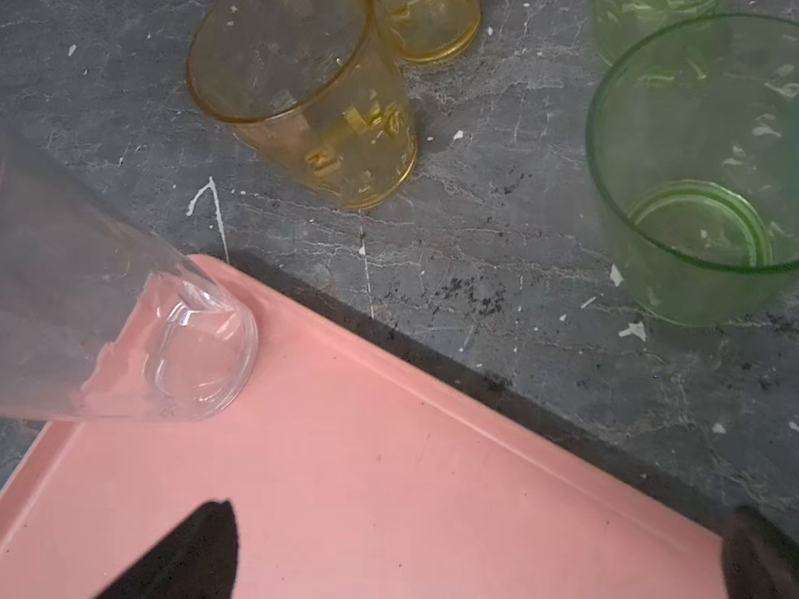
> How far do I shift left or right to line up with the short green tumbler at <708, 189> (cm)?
I'd say 10.8 centimeters right.
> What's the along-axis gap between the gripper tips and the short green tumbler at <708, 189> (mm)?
Something like 156 millimeters.
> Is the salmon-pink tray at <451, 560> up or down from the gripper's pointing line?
The gripper should go down.
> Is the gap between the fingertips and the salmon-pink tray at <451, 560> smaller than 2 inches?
no
